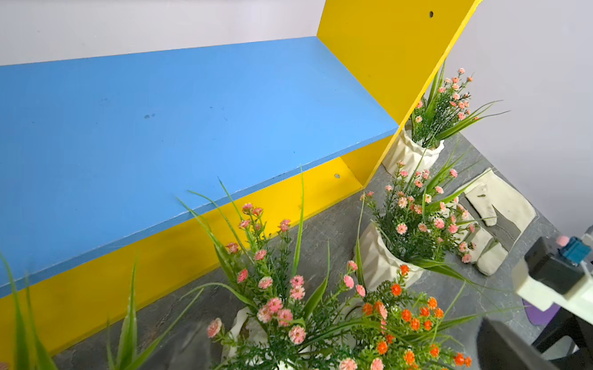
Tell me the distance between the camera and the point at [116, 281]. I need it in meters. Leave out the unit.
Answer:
0.353
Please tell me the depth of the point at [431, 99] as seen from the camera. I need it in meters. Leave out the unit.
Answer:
0.452
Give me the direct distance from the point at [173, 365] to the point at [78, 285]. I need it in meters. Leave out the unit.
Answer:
0.329
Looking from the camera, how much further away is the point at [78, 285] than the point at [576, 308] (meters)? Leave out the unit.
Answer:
0.136
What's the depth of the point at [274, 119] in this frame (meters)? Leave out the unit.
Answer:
0.340
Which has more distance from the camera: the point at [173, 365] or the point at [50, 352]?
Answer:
point at [50, 352]
